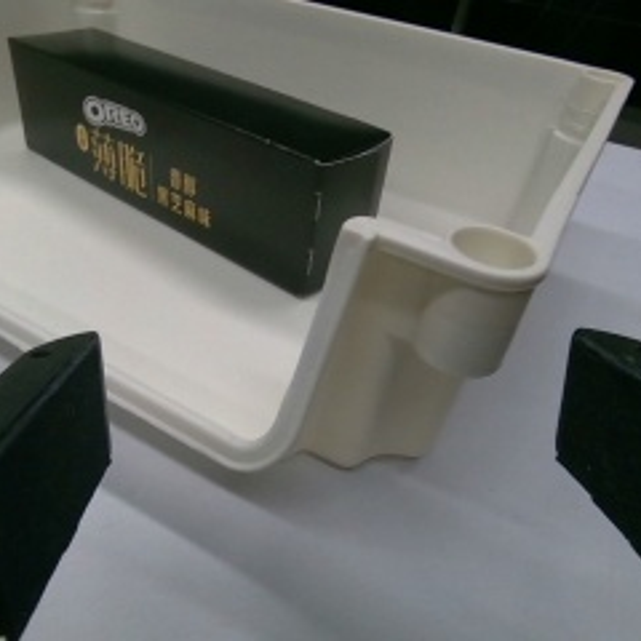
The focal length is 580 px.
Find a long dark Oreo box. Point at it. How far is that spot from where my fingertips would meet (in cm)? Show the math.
Where the fingertips would meet: pixel (330, 364), depth ≈ 11.2 cm
Long dark Oreo box: pixel (241, 164), depth ≈ 21.2 cm
Forward = object depth - fingertip depth = 21.2 - 11.2 = 10.0 cm
Right of the fingertips ≈ -2.4 cm
Down from the fingertips ≈ -6.6 cm
Straight-line distance = sqrt(forward^2 + right^2 + down^2) = sqrt(10.0^2 + (-2.4)^2 + (-6.6)^2) = 12.2 cm
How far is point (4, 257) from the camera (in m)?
0.23
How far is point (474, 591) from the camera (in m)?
0.14
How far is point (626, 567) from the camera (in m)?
0.15
